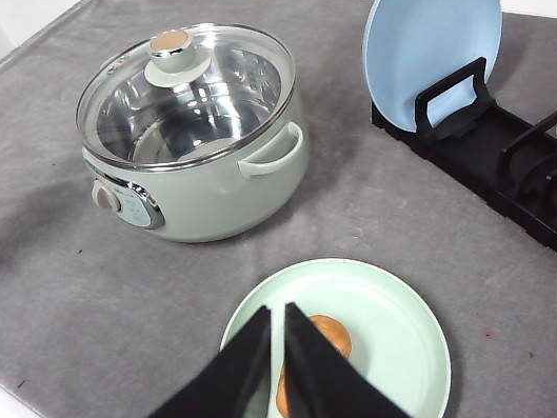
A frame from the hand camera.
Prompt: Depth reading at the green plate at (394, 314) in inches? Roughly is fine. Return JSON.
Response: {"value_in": 18}

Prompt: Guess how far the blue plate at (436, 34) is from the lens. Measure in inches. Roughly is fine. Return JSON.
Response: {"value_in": 22}

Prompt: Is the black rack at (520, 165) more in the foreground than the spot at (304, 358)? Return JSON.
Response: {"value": false}

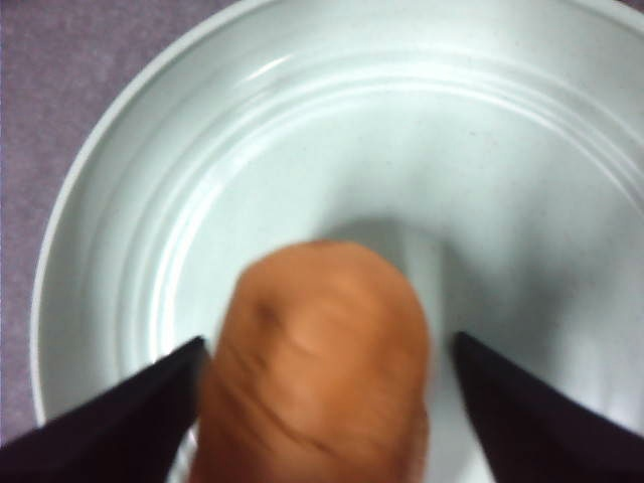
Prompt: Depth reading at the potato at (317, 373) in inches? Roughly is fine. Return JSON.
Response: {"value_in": 3}

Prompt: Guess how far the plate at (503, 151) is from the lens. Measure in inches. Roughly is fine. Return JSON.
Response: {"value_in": 5}

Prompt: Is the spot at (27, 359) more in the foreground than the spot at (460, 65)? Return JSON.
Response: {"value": false}

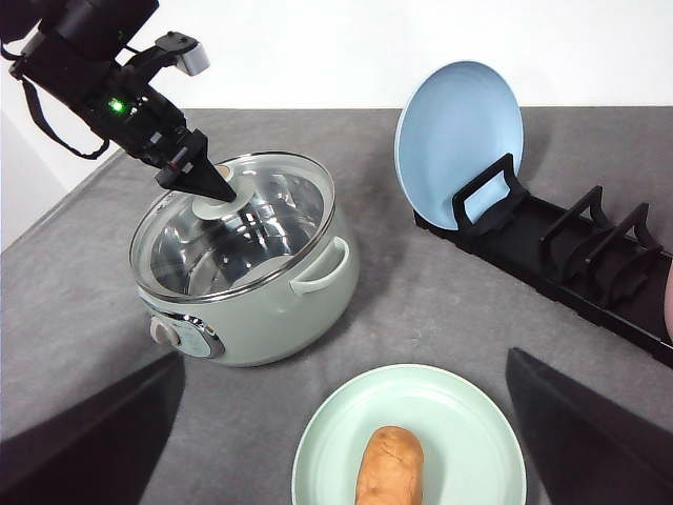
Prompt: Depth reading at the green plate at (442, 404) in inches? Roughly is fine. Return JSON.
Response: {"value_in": 18}

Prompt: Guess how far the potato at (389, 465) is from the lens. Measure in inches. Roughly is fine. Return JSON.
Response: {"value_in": 15}

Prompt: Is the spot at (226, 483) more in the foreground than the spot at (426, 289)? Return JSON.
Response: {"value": true}

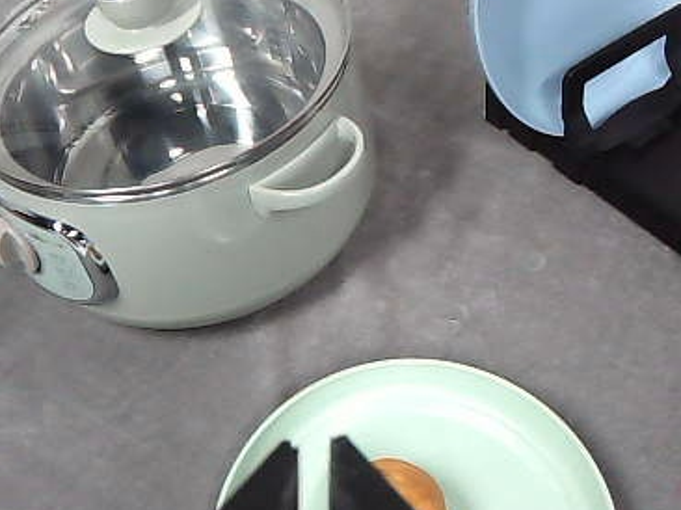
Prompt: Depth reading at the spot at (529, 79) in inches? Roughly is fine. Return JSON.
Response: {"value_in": 22}

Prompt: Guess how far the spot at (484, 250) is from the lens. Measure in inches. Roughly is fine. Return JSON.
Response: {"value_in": 22}

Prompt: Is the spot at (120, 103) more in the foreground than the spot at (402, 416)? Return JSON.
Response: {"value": false}

